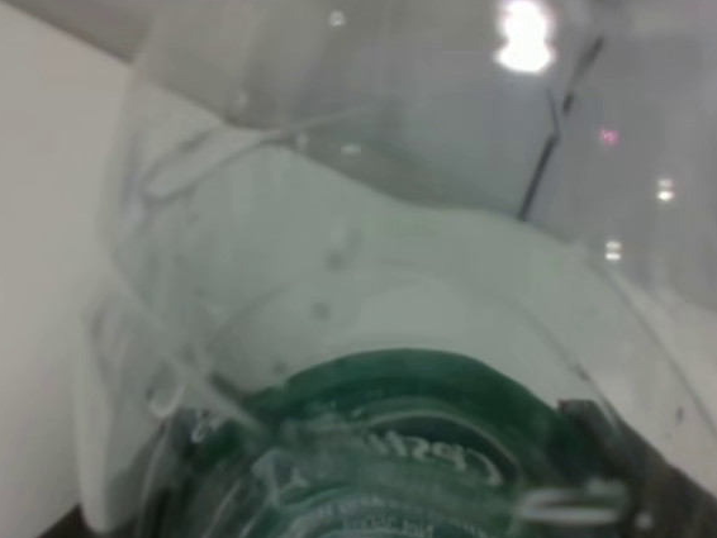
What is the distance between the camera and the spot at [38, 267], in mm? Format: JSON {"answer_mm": 271}
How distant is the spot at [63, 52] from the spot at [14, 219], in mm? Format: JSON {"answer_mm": 127}
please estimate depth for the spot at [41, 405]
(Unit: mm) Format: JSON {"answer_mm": 229}
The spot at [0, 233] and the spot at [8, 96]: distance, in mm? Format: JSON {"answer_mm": 93}
